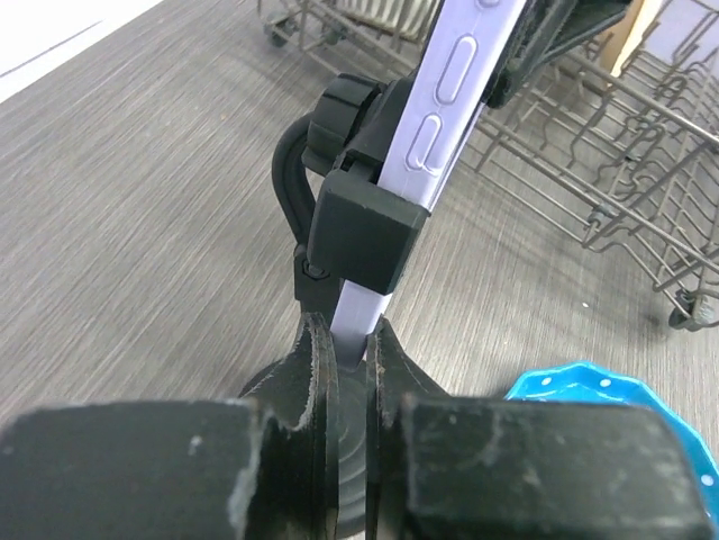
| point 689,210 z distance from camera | 487 mm |
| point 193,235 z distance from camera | 333 mm |
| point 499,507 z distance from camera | 30 mm |
